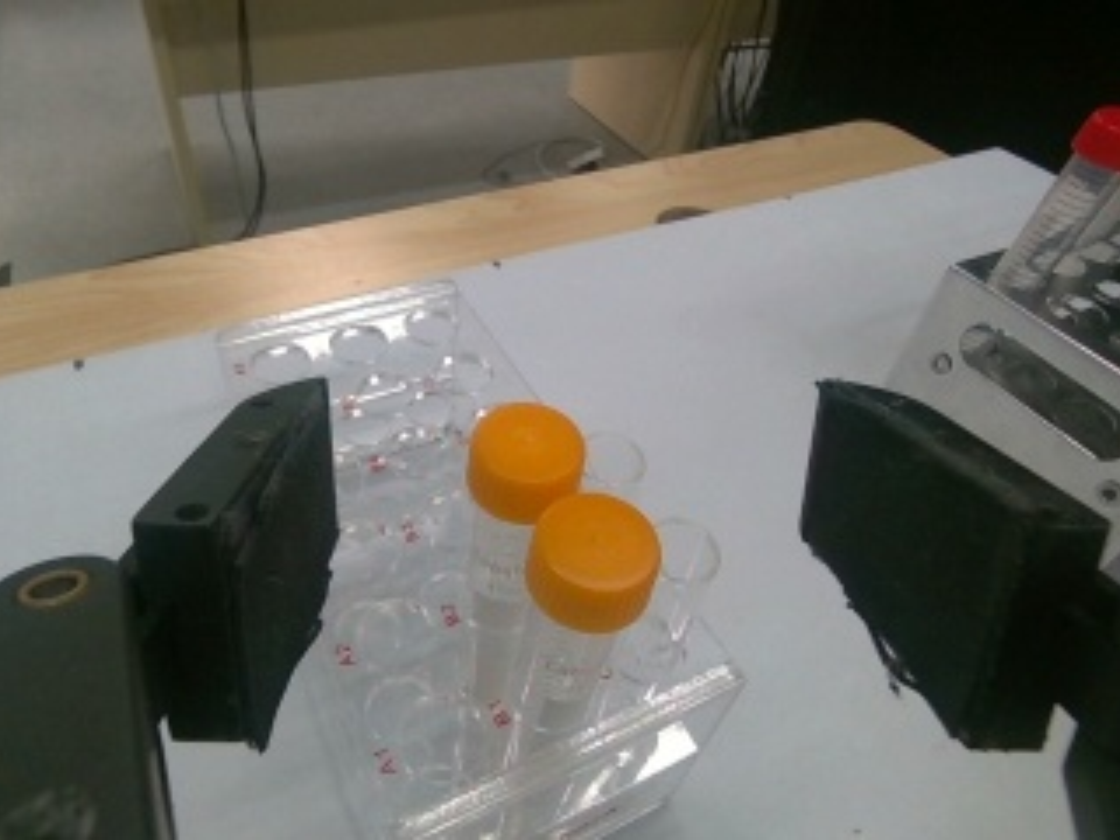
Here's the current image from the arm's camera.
[request] How broad is the orange cap at (593, 544) in centimeters? Leave out the unit.
[reply] 1.9
